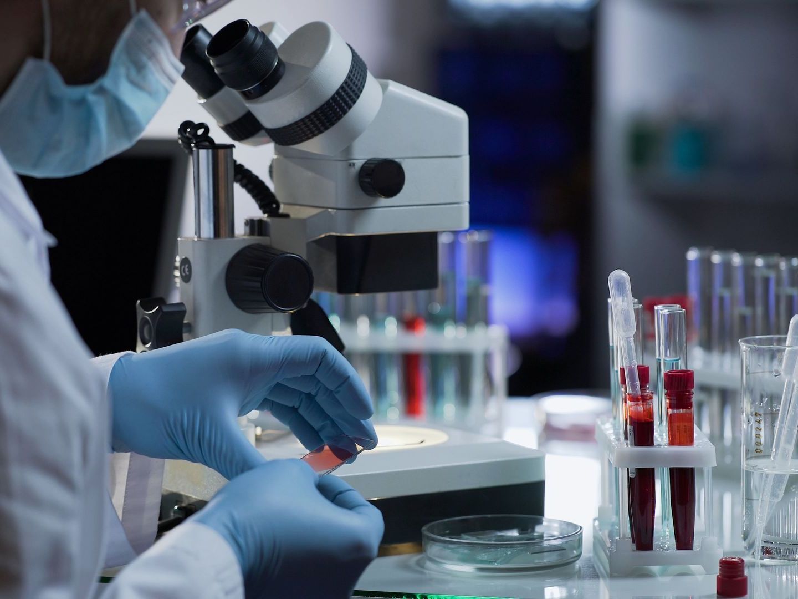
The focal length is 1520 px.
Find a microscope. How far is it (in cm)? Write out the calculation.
Position in the image: (321, 179)
Opposite edges: (146, 350), (373, 76)
Size in the image = sqrt((373 - 146)**2 + (350 - 76)**2) = 356 px
Actual size ~ 24.3 cm
Distance from the camera = focal length * actual size / size in the image = 1520 * 24.3 / 356 = 103.8 cm
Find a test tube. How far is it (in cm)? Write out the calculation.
Position in the image: (665, 363)
Opposite edges: (662, 529), (672, 304)
Size in the image = sqrt((672 - 662)**2 + (529 - 304)**2) = 225 px
Actual size ~ 14.1 cm
Distance from the camera = focal length * actual size / size in the image = 1520 * 14.1 / 225 = 95.3 cm
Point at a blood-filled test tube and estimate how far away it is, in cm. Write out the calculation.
Position in the image: (641, 475)
Opposite edges: (641, 366), (642, 549)
Size in the image = sqrt((642 - 641)**2 + (549 - 366)**2) = 183 px
Actual size ~ 11.2 cm
Distance from the camera = focal length * actual size / size in the image = 1520 * 11.2 / 183 = 93.0 cm
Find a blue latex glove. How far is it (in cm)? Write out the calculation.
Position in the image: (230, 390)
Opposite edges: (113, 404), (364, 387)
Size in the image = sqrt((364 - 113)**2 + (404 - 387)**2) = 252 px
Actual size ~ 15.2 cm
Distance from the camera = focal length * actual size / size in the image = 1520 * 15.2 / 252 = 91.7 cm
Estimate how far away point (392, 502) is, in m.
1.005
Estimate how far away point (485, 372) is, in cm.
147.0
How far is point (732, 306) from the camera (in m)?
1.224
